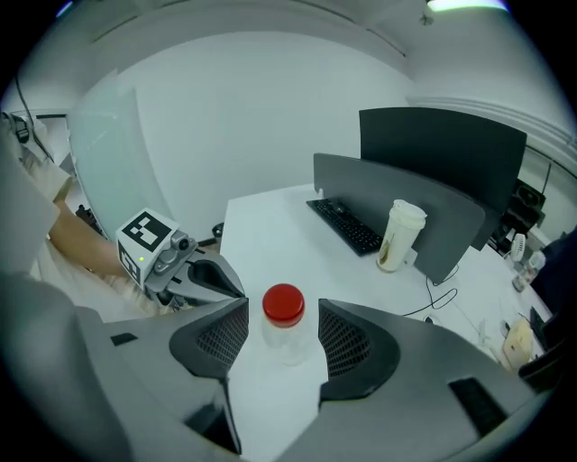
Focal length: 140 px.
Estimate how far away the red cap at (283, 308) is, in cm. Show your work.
Physical size ≈ 3.2 cm
Endpoints: (283, 283), (283, 327)
Size in pixels = 327 - 283 = 44 px
Distance = focal length * physical size / size in pixels = 140 * 3.2 / 44 = 10.2 cm
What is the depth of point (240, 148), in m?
1.253
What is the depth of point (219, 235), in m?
1.582
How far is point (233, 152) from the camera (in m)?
1.254
